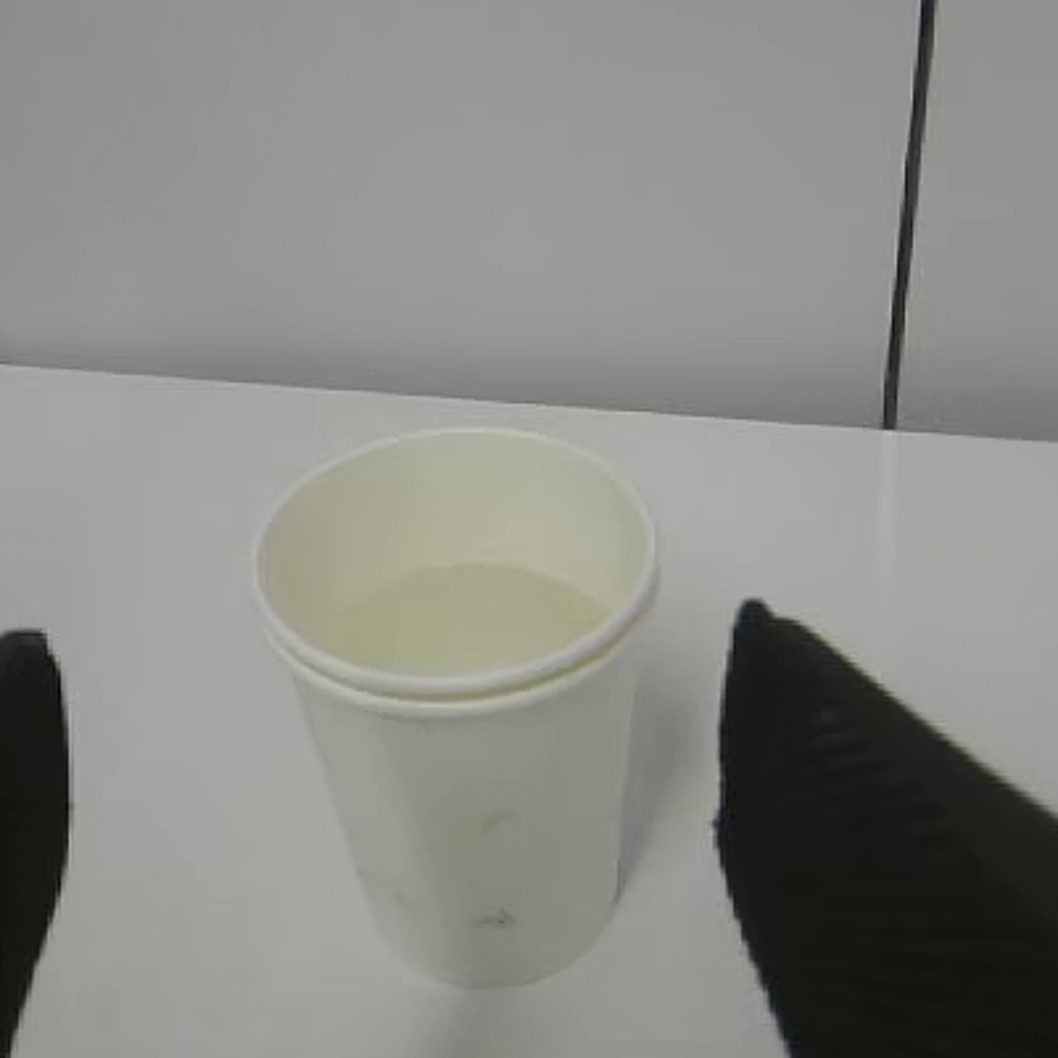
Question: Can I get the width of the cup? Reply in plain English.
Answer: A gripper closing on the cup needs an opening of about 2.3 inches.

